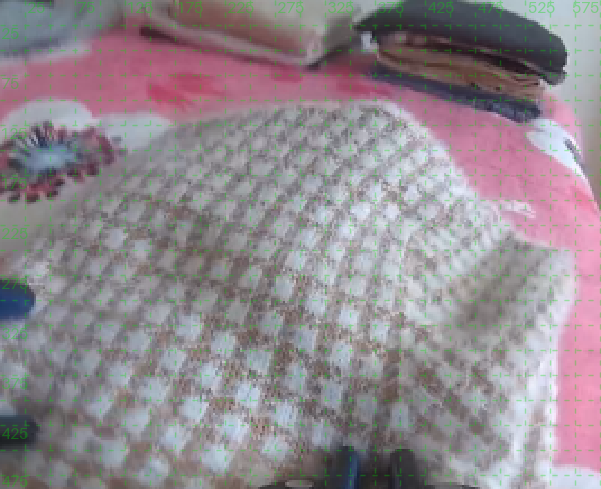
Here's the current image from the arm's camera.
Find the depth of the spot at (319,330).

about 5.5 in

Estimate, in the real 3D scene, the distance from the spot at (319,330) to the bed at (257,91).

about 18.6 in

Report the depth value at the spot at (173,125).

about 18.0 in

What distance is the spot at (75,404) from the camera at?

about 5.1 in

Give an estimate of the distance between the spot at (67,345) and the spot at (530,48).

about 24.4 in

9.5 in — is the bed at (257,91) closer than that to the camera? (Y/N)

N

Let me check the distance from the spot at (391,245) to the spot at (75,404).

about 4.0 in

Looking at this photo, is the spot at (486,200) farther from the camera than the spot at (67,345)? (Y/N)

Y

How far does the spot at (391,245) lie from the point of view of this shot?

about 6.1 in

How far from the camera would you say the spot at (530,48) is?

about 22.6 in

